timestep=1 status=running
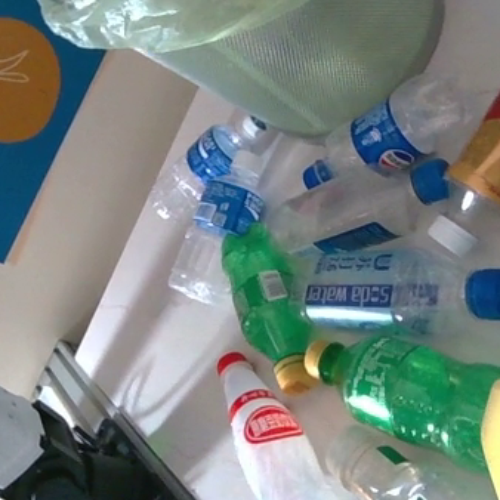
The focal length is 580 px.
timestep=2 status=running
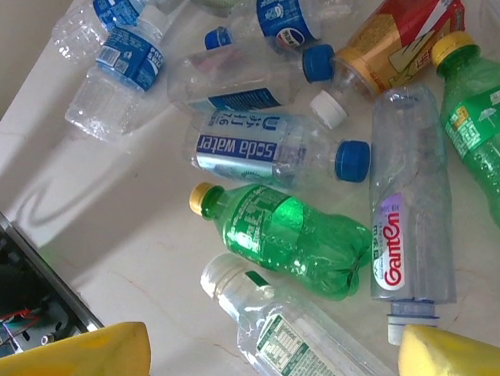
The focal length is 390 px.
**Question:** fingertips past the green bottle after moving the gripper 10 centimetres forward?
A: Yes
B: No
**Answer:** B

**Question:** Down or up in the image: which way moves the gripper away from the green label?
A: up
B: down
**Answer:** B

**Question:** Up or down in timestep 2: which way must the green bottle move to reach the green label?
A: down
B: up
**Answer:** B

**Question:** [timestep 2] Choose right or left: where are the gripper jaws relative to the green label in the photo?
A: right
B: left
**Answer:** B

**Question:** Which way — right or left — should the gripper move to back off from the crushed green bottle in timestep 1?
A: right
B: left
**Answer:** B

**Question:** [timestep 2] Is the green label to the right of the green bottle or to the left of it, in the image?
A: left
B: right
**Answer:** B

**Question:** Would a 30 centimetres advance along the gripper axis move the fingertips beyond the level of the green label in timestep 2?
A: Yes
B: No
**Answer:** A

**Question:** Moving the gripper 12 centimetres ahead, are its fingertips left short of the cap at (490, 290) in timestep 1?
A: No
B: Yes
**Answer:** B

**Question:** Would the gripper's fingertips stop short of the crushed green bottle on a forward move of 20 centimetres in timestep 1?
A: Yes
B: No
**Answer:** A

